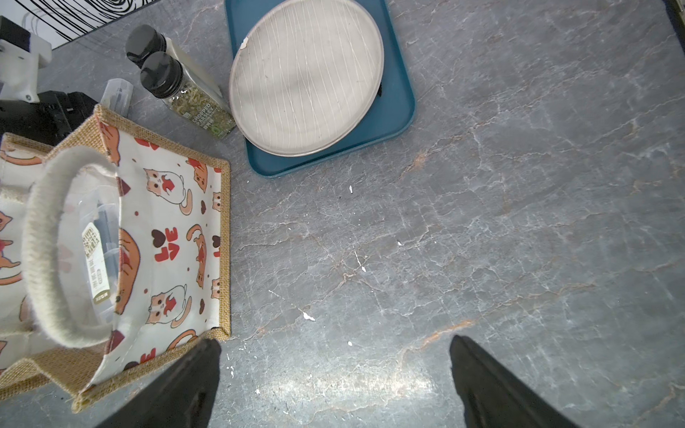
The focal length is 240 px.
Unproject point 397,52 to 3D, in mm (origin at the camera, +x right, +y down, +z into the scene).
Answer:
(75, -182, 291)

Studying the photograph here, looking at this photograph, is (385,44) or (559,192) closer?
(559,192)

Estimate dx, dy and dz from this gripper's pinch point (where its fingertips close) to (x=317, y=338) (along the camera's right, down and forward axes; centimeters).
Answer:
(-2.1, 8.5, 18.3)

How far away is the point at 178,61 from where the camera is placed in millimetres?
259

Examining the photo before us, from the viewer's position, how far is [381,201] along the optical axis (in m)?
0.280

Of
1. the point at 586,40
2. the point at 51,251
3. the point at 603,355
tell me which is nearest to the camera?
the point at 51,251

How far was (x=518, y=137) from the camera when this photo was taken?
0.254 m

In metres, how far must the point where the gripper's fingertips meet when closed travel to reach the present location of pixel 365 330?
0.188

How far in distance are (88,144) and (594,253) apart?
0.477 metres

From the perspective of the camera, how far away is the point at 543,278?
0.763 ft

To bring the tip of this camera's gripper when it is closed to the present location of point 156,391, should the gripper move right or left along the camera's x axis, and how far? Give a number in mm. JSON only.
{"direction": "left", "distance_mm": 50}

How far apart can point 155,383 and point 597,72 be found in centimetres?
40.5

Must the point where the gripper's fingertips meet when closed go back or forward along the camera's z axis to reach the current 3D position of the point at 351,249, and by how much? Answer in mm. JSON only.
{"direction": "forward", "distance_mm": 187}

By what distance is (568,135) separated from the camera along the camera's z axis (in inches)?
9.55

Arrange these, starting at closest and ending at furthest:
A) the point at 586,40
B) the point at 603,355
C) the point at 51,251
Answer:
the point at 51,251 → the point at 603,355 → the point at 586,40

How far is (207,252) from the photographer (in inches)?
11.81

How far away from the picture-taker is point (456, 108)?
0.273m

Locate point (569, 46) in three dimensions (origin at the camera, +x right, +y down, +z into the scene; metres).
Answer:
(0.248, -0.164, 0.253)

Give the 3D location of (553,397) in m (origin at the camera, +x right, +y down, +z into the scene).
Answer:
(0.200, 0.157, 0.219)

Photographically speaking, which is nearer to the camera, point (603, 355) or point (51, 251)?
point (51, 251)

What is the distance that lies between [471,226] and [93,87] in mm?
651

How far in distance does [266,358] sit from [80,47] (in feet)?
2.082

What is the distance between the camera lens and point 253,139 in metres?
0.304

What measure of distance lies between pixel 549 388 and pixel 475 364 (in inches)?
9.09

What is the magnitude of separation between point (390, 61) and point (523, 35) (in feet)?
0.475

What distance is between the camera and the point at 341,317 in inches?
10.80

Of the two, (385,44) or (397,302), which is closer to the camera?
(397,302)
